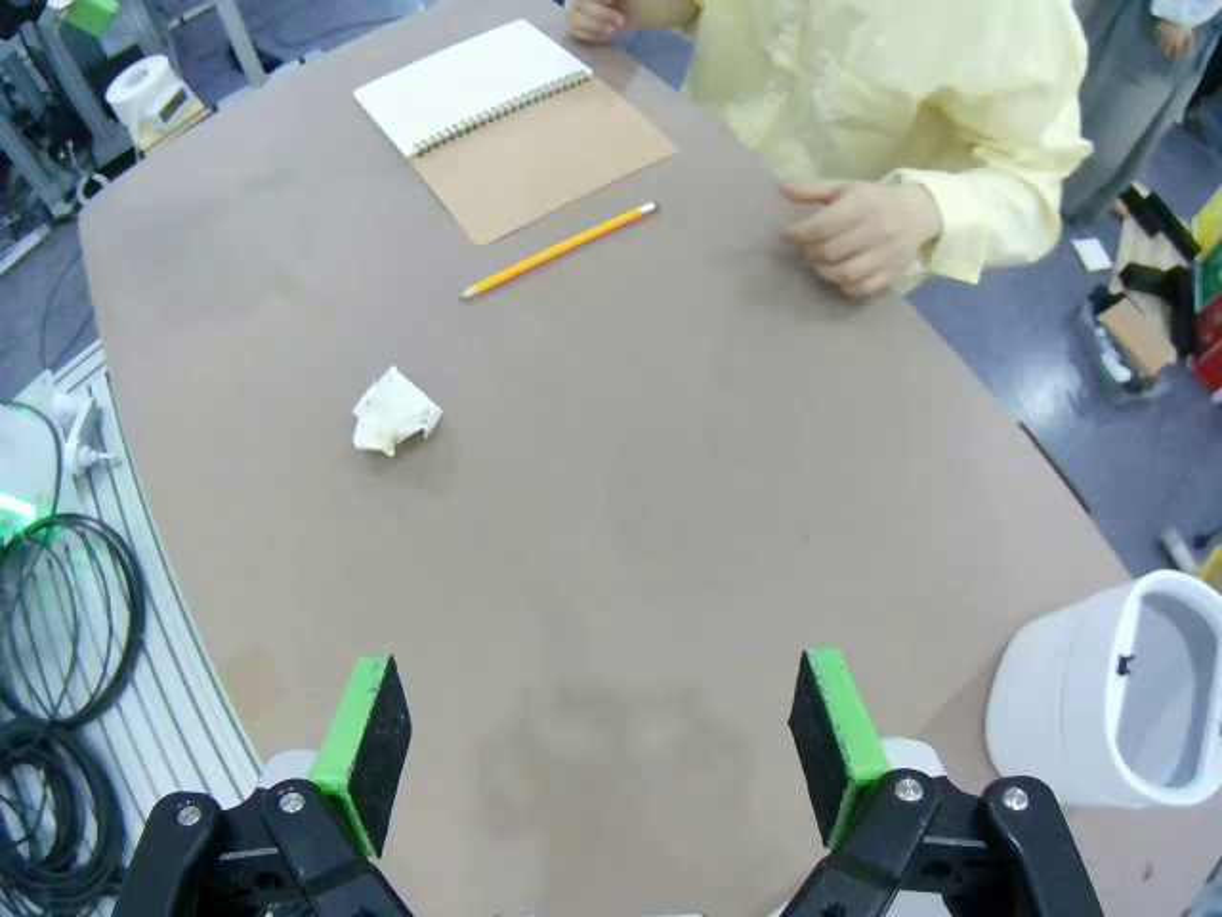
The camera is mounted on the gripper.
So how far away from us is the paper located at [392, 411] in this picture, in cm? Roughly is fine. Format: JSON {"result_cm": 47}
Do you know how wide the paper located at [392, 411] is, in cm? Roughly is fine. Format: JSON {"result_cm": 6}
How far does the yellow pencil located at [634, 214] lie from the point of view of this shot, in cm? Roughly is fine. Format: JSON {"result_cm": 54}
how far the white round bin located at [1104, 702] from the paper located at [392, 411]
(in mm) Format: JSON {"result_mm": 480}
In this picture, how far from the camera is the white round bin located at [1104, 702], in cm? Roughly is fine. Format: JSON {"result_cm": 28}
